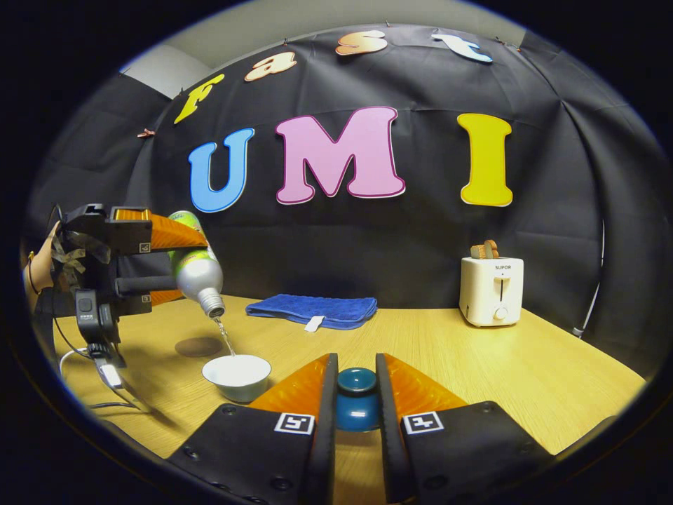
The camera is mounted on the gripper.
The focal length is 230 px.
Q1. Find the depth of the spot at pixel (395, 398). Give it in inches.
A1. 3.2

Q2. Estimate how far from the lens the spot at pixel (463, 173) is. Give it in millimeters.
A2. 500

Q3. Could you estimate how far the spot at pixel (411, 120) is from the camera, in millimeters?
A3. 513

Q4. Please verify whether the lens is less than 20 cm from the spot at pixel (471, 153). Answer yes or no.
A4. No.

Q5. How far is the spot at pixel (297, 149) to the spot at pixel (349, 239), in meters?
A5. 0.362

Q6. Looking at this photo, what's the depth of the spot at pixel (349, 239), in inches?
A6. 25.7

